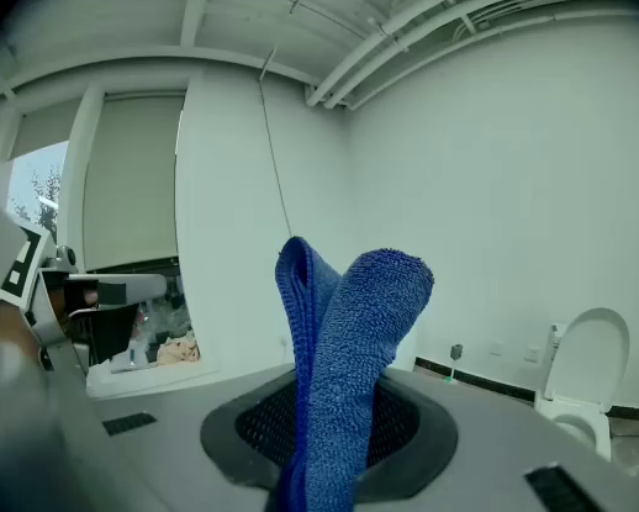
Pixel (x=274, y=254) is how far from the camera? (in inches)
About 57.0 in.

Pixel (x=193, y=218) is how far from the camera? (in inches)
About 45.0 in.

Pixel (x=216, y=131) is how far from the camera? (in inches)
About 48.3 in.

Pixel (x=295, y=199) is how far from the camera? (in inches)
About 61.6 in.

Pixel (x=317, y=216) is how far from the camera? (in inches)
About 66.0 in.

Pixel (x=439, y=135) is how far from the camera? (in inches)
About 43.5 in.

